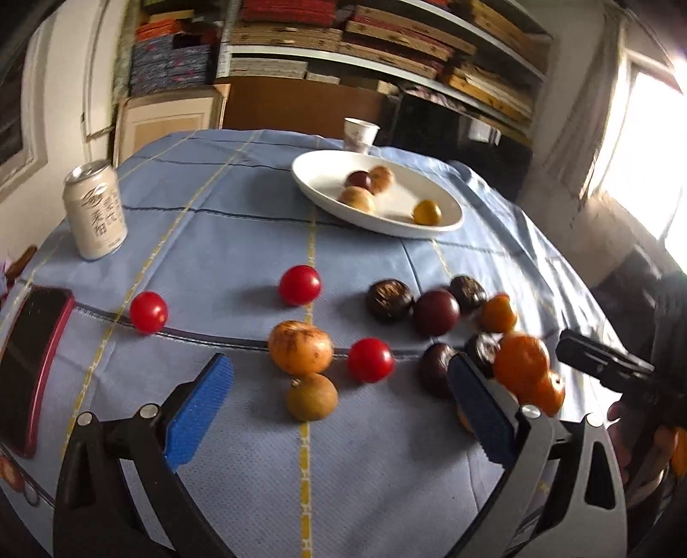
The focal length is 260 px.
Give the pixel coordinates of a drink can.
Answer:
[95, 210]

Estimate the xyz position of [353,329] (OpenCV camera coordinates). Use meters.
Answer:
(0.010, 0.035, 0.202)

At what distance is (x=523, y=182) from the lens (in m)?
1.345

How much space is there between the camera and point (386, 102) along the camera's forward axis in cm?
111.1

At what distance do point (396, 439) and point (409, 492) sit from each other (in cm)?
3.6

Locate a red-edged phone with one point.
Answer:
(30,365)

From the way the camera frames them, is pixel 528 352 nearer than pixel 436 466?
No

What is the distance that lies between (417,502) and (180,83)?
1699mm

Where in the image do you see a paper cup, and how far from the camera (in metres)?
(361, 134), 0.484 metres

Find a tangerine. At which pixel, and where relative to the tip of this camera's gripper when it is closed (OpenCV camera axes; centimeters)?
[301,348], offset (-2.1, 0.2, 1.3)

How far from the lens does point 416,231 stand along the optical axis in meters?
0.278

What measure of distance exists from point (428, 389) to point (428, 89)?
1.562m

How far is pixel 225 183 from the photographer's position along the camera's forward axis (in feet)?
1.097

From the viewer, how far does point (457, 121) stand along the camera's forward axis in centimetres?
110.8

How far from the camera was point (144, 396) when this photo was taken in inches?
4.75

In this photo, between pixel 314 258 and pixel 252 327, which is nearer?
pixel 252 327

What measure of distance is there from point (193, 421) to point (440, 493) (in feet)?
0.457

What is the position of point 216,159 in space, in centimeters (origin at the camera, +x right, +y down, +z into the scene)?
(-21.9, -21.9, 39.6)

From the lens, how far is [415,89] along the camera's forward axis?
1.133 metres

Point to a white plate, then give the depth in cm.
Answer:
(389, 230), 27.6 cm

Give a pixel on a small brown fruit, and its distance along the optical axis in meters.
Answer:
[311, 397], 0.132 meters

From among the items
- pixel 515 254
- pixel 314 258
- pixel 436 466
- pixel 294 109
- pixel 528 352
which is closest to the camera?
pixel 436 466

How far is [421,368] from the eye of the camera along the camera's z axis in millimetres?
174
